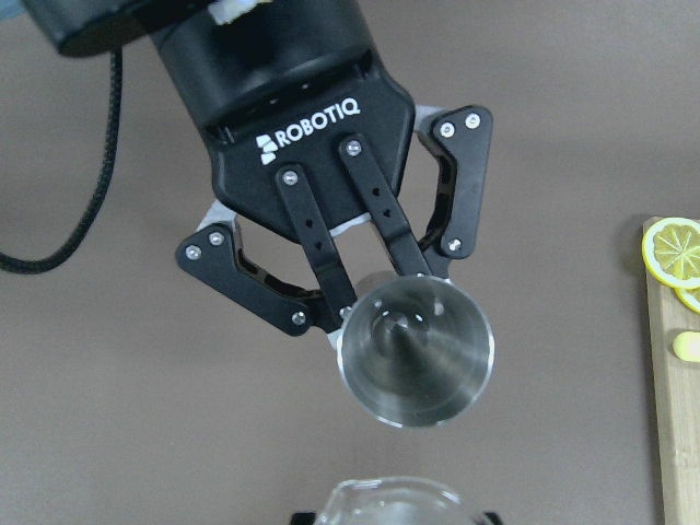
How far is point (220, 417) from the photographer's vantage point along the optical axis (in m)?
0.39

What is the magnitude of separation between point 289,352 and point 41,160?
0.27m

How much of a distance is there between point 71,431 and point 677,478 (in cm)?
44.9

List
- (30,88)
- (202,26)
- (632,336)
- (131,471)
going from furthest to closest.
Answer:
(30,88), (632,336), (131,471), (202,26)

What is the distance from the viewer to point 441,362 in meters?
0.17

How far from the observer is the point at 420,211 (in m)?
0.43

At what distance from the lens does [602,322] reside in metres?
0.41

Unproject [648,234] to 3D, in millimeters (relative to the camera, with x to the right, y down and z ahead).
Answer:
(237, -21, 404)

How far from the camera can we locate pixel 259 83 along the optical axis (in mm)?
152

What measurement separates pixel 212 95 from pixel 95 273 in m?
0.31

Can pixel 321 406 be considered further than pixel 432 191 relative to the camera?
No

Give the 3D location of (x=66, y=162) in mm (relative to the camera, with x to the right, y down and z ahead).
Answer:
(-243, -84, 431)

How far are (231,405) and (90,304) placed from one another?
0.458 feet

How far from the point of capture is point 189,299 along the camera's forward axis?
0.41 m

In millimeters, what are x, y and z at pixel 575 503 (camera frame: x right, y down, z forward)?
(167, 181, 376)

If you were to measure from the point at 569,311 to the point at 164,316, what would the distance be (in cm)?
32.5

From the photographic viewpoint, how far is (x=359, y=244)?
0.42m

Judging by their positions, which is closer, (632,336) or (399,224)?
(399,224)

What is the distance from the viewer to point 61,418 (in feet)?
1.25

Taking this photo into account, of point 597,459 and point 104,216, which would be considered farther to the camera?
point 104,216

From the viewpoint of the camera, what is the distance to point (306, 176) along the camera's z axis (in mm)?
172

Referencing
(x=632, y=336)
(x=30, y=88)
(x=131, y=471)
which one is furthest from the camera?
(x=30, y=88)

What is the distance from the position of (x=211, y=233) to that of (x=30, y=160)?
1.138 feet
